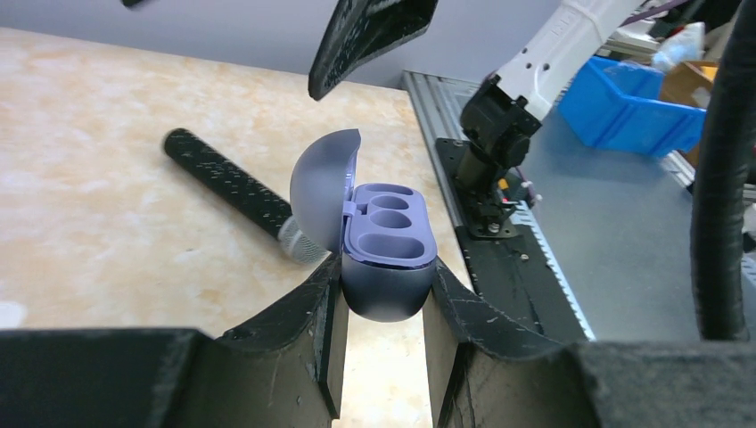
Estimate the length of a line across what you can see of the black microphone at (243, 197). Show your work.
Actual size ~ 3.7 cm
Opposite edges: (235, 208), (257, 181)
Apparent size = sqrt((257 - 235)**2 + (208 - 181)**2) = 35 px
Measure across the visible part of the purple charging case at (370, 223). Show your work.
Actual size ~ 3.8 cm
Opposite edges: (329, 250), (419, 193)
Apparent size = sqrt((419 - 329)**2 + (250 - 193)**2) = 107 px
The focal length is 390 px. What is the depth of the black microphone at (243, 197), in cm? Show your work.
Depth = focal length * actual size / apparent size = 390 * 3.7 / 35 = 41.2 cm
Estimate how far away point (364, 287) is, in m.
0.106
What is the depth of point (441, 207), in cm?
52.3
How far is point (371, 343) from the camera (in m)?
0.367
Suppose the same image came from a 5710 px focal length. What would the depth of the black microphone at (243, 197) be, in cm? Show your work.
Depth = focal length * actual size / apparent size = 5710 * 3.7 / 35 = 603.6 cm
